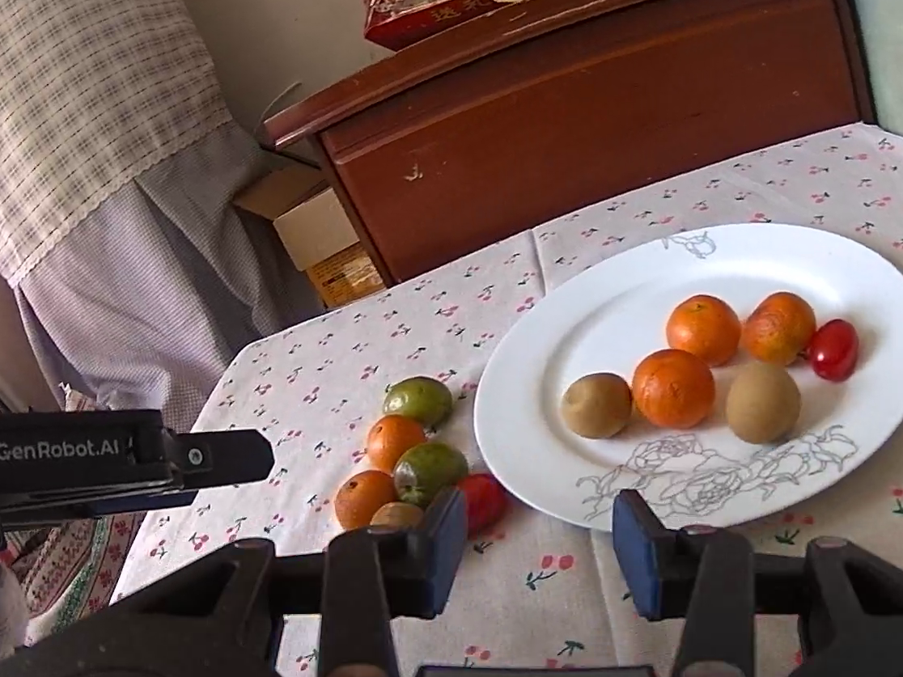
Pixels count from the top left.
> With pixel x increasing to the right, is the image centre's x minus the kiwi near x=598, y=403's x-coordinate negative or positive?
negative
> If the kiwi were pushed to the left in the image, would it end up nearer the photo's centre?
yes
